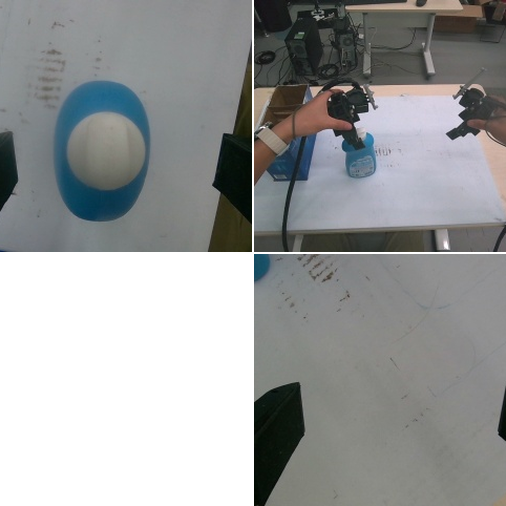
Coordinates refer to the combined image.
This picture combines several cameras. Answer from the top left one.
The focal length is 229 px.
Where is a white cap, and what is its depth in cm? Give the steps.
Location: (106, 150)
Endpoints: (67, 150), (145, 150)
Apparent size = 145 - 67 = 78 px
Real size ≈ 3.2 cm
Distance = focal length × real size / apparent size = 229 × 3.2 / 78 = 9.4 cm
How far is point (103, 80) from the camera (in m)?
0.281
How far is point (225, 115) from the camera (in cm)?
28.6
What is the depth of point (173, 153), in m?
0.286
